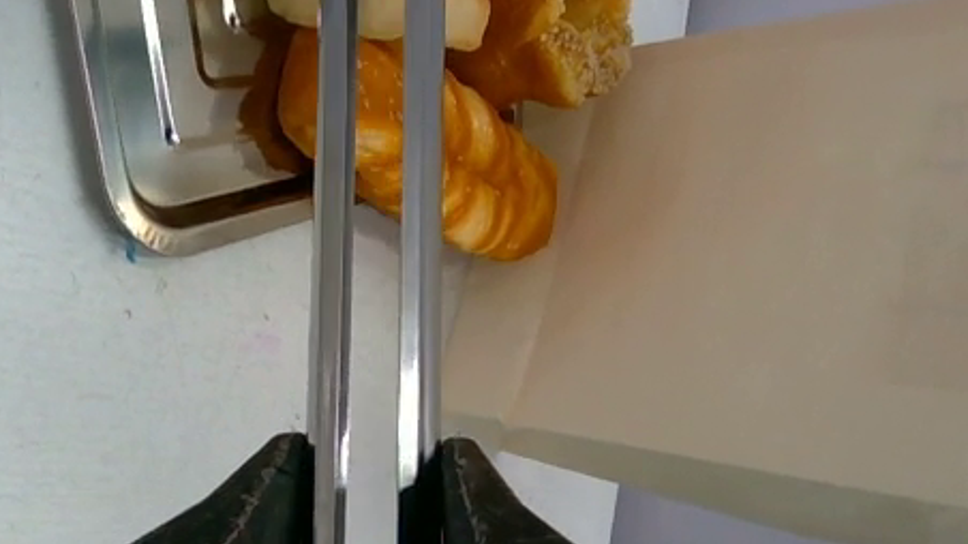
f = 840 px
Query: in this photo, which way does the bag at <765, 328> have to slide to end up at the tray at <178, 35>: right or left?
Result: left
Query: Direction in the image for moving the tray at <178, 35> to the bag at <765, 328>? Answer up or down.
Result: down
